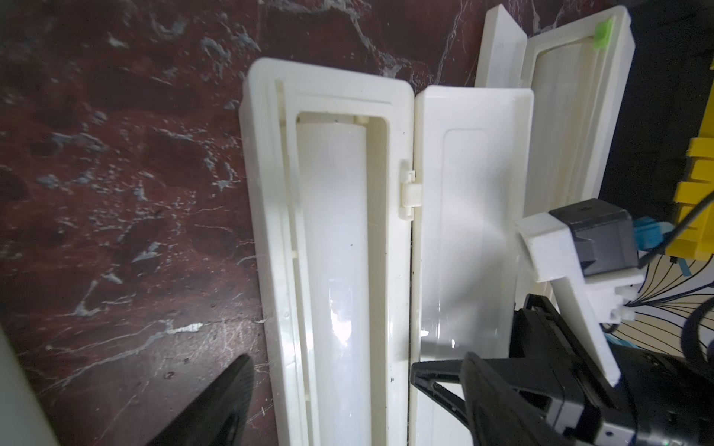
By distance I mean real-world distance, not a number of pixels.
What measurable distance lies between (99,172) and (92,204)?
0.017 m

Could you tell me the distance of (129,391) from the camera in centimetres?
16.5

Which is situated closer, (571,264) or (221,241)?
(571,264)

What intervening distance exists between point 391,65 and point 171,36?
16.3cm

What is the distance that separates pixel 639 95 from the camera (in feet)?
1.206

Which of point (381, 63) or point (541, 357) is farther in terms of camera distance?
point (381, 63)

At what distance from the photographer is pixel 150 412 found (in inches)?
6.80

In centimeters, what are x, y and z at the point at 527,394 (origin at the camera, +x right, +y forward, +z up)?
(9.3, 13.6, -8.8)

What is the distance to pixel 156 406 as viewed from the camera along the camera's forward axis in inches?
6.86

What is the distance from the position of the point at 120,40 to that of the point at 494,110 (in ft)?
0.732

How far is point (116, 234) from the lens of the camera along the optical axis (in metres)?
0.149

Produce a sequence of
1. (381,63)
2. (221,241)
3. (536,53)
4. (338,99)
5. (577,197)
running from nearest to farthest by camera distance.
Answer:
(338,99) → (221,241) → (381,63) → (577,197) → (536,53)

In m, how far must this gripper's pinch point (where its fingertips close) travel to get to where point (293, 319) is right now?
0.048

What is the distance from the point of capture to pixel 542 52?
11.58 inches

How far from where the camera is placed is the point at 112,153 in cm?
14.2

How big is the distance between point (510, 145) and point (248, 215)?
0.192 metres

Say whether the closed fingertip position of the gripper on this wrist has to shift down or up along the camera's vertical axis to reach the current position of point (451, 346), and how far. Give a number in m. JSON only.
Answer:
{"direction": "down", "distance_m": 0.036}

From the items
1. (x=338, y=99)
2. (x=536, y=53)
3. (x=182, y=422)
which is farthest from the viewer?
(x=536, y=53)

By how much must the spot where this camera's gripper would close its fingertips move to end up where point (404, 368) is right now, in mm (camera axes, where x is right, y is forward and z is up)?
(35, 86, -49)

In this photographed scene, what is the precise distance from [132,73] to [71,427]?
203 mm

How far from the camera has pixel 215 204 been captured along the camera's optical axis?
6.79 inches

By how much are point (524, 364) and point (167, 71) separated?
0.265 meters

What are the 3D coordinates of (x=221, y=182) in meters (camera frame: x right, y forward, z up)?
(-0.093, 0.172, 0.026)

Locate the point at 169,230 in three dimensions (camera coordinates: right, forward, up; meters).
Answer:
(-0.121, 0.161, -0.005)

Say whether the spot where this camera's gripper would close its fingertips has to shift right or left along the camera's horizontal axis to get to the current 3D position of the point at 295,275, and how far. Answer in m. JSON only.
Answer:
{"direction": "left", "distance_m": 0.031}

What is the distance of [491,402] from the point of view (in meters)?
0.075

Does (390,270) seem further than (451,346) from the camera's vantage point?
No
